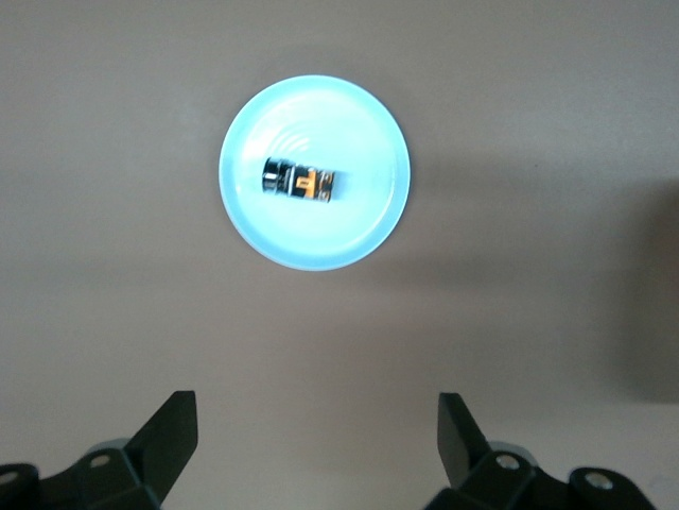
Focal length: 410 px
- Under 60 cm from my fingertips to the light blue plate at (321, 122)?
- yes
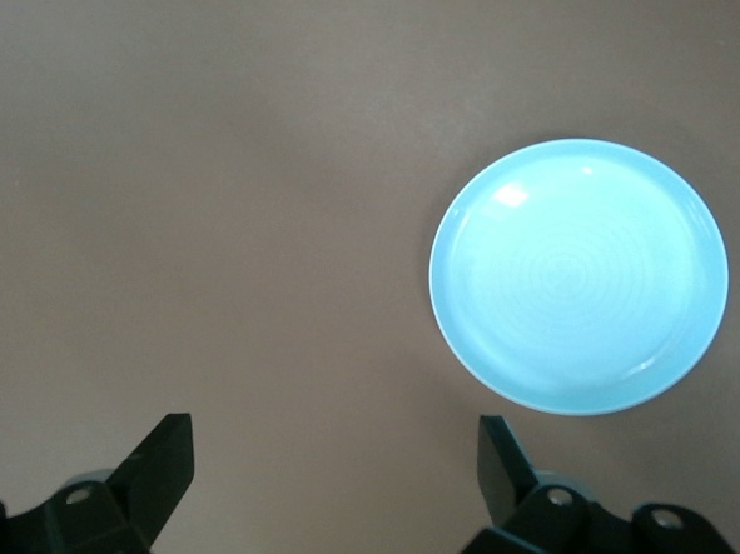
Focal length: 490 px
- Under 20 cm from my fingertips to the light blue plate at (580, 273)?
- no
